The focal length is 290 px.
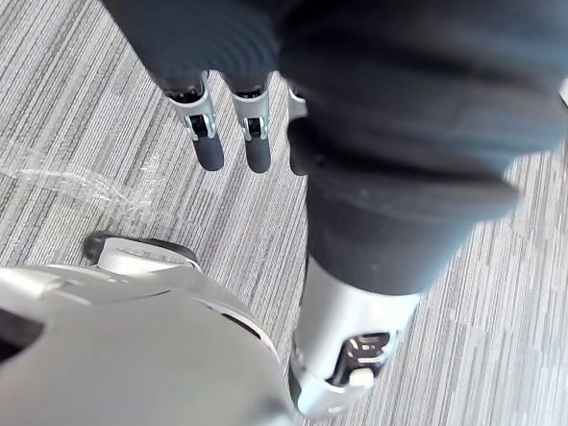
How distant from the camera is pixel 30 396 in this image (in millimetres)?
96

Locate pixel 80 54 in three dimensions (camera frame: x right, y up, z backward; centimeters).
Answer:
(-34.6, 26.9, -51.2)

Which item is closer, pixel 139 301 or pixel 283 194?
pixel 139 301

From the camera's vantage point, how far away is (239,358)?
0.15m

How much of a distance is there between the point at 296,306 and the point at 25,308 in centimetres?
61.2

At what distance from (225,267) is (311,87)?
60.5 centimetres

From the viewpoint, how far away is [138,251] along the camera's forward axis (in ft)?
1.76

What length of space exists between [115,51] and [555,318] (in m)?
2.11

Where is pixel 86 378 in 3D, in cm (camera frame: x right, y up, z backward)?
(-7.2, -6.1, -10.8)

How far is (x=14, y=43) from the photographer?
0.47 meters

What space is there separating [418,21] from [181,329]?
16.1cm

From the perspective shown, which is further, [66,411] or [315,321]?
[66,411]

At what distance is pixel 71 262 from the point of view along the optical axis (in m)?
0.50

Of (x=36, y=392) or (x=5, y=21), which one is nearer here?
(x=36, y=392)

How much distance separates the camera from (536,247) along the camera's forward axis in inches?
53.86

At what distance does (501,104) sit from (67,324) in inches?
6.60

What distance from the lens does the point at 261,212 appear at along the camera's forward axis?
0.67 meters

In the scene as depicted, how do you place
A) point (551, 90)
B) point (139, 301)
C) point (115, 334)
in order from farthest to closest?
point (139, 301), point (115, 334), point (551, 90)

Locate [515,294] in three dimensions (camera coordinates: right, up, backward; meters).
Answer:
(1.024, -0.361, -1.251)

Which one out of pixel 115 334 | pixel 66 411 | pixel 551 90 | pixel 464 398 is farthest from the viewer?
pixel 464 398

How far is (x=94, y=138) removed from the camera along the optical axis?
1.699 feet

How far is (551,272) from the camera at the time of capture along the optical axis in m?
1.45

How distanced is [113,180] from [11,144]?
147 millimetres
